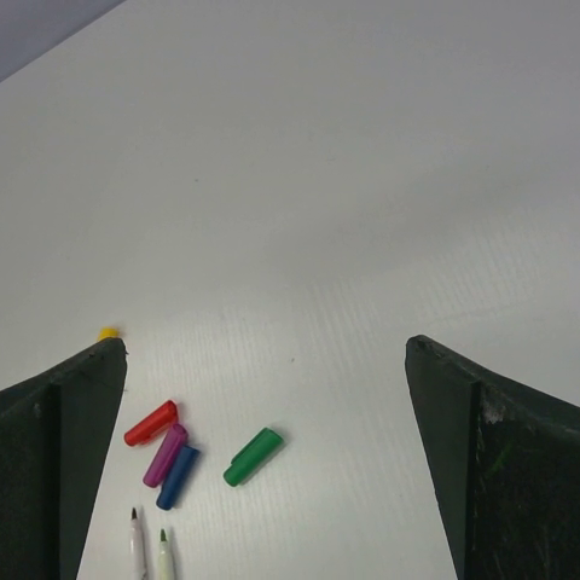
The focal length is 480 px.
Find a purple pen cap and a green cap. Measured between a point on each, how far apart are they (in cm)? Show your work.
Purple pen cap: at (175, 440), depth ~ 30.0 cm
Green cap: at (266, 441), depth ~ 27.5 cm
Gap across the image ~ 5.8 cm
Depth gap = 30.0 - 27.5 = 2.5 cm
Total distance = sqrt(gap across the image**2 + depth gap**2) = sqrt(5.8**2 + 2.5**2) = 6.3 cm
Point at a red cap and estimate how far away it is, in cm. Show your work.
Location: (164, 416)
Opposite edges: (127, 444), (176, 407)
Size in the image = sqrt((176 - 127)**2 + (444 - 407)**2) = 61 px
Real size ~ 4.3 cm
Depth = focal length * real size / size in the image = 480 * 4.3 / 61 = 33.8 cm
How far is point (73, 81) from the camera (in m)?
0.48
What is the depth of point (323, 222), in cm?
31.1
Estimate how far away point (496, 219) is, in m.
0.27
